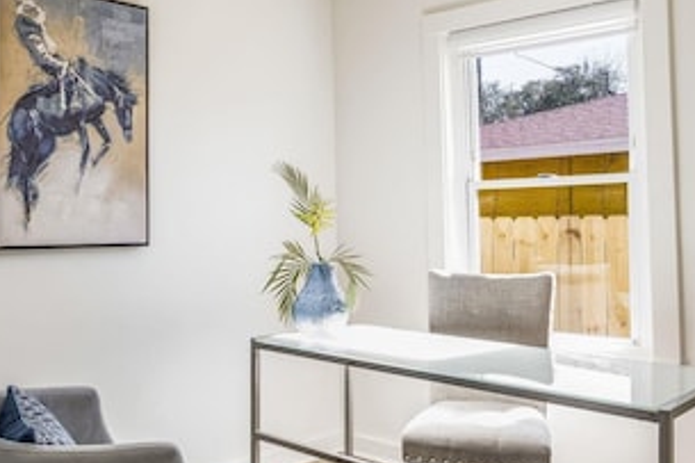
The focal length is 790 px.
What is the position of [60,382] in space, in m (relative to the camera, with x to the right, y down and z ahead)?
(-1.08, 0.57, 2.87)

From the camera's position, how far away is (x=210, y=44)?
11.4ft

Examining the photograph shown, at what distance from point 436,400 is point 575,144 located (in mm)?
1216

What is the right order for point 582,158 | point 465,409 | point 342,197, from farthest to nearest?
point 342,197
point 582,158
point 465,409

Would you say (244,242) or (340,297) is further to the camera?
(244,242)

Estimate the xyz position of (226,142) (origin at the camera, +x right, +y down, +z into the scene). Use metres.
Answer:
(-0.55, -0.40, 3.55)

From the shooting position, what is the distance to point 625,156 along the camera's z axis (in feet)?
11.0

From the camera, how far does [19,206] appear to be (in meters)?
2.71

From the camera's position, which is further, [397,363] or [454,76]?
[454,76]

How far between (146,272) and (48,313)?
0.47 metres

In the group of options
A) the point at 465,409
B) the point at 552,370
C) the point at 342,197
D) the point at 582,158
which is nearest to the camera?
the point at 552,370

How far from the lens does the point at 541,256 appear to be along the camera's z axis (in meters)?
3.60

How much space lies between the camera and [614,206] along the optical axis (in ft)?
11.1

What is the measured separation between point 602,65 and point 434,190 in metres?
0.87

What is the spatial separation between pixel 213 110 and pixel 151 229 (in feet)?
2.07

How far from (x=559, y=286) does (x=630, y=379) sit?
4.12ft

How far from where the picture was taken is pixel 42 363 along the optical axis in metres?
2.81

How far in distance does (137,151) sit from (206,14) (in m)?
0.77

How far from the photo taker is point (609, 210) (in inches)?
134

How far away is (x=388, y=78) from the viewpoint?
392cm

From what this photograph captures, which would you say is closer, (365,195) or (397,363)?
(397,363)

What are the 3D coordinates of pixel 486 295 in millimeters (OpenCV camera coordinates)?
(524, 248, 3154)

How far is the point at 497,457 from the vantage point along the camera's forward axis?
8.46 feet
